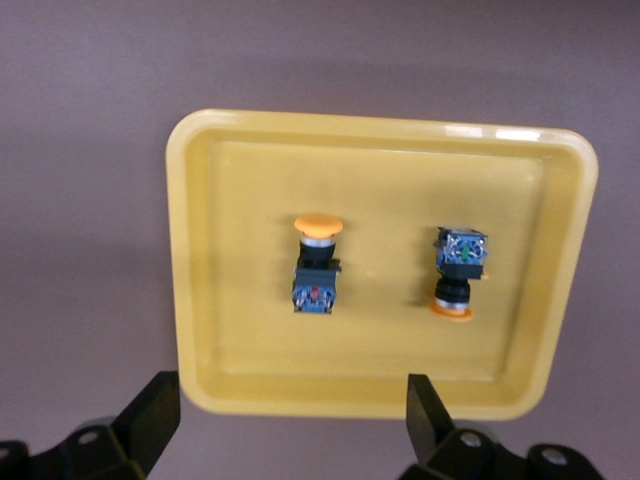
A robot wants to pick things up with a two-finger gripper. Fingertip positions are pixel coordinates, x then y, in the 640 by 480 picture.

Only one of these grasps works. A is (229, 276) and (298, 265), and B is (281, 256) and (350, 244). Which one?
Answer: B

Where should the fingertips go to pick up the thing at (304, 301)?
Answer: [[283, 258], [351, 262]]

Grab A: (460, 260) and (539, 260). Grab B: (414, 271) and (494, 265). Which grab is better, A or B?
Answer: B

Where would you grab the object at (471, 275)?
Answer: [[419, 267], [488, 270]]

